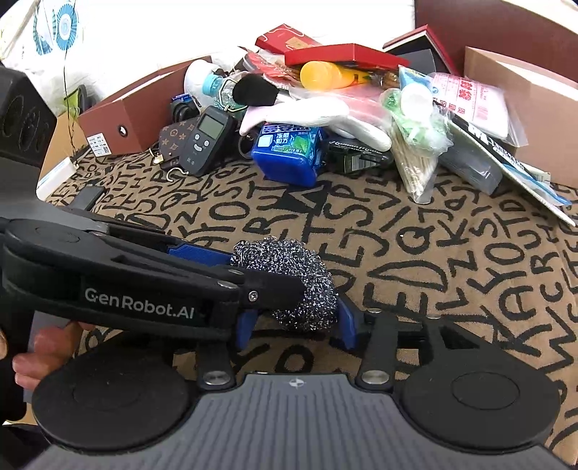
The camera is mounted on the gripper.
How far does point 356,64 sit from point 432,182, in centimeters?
14.3

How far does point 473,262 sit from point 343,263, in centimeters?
10.2

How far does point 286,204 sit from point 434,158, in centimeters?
15.5

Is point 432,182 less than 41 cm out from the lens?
Yes

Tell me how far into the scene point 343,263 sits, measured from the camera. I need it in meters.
0.193

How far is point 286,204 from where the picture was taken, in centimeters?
24.7

